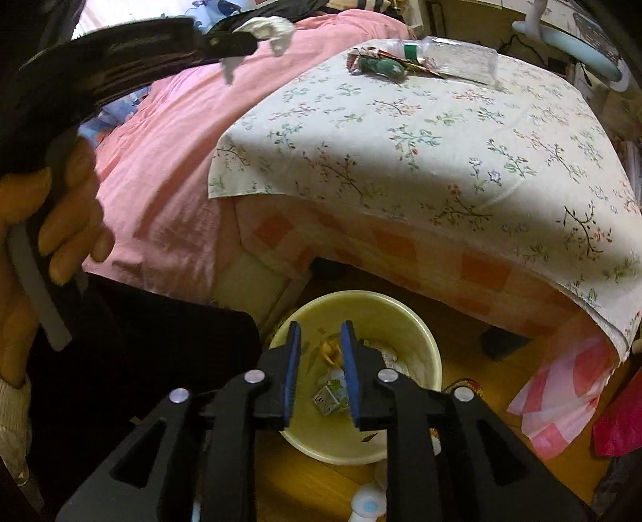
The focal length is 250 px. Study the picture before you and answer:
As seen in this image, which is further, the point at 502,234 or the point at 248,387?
the point at 502,234

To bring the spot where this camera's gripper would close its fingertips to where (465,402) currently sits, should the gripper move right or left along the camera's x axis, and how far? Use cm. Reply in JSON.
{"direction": "right", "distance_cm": 4.2}

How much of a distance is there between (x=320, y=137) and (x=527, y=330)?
0.358m

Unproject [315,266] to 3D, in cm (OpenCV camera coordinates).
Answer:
(-1.1, -0.7, 57.5)

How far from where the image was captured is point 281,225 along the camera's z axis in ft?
1.299

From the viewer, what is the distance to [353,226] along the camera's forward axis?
1.023 feet

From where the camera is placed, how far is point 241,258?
0.397m

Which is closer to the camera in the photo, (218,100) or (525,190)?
(525,190)

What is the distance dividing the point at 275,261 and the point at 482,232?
0.348 metres

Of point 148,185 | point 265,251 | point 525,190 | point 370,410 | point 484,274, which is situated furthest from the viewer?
point 265,251

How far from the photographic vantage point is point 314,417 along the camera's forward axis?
36.5cm

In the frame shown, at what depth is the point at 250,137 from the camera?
9.70 inches

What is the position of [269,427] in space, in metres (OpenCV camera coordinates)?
(-0.015, 0.048, 0.063)

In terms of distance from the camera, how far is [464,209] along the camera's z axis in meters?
0.159

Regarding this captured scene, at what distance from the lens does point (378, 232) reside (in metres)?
0.282

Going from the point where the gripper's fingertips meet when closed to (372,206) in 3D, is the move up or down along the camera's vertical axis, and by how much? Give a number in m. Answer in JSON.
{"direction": "up", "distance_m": 0.095}

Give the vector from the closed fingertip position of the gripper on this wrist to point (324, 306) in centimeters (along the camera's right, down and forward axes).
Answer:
(0.5, 1.1, 19.1)

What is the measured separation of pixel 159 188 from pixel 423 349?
0.381 meters

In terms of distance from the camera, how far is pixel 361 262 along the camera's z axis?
1.351ft

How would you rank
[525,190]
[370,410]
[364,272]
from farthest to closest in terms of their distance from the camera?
[364,272] > [525,190] > [370,410]

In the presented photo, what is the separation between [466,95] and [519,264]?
0.641 ft

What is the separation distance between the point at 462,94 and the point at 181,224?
0.376 m

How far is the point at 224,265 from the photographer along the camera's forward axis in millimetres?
365

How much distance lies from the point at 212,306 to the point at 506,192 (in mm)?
373

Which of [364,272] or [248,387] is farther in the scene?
[364,272]

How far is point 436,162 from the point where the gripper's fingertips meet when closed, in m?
0.142

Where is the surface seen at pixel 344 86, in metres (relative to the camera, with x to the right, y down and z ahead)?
(0.031, -0.239, 0.258)
